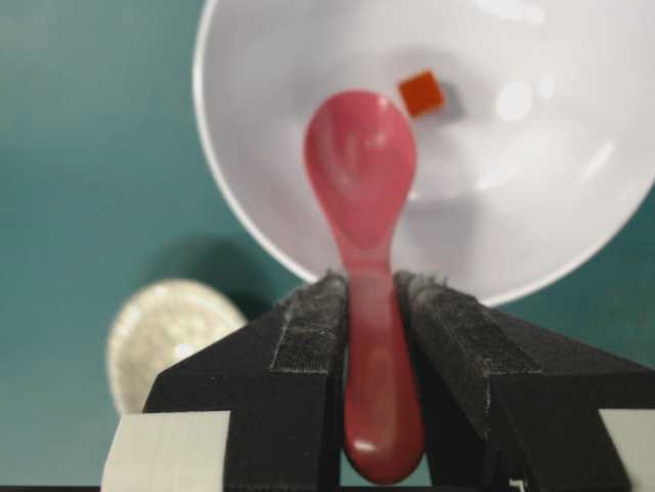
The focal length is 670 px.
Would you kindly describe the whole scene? A dark gripper holds a pinkish-red spoon over a white bowl with a small orange block inside. The bowl rests on a teal surface, and a pale, rounded object sits to the lower left, partly hidden by the gripper.
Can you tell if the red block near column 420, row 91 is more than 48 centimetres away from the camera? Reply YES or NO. NO
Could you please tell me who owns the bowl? Sorry, the photo can't show that.
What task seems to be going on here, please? Possibly scooping something up.
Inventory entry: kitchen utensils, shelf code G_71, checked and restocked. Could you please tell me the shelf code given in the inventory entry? The shelf code given is G_71.
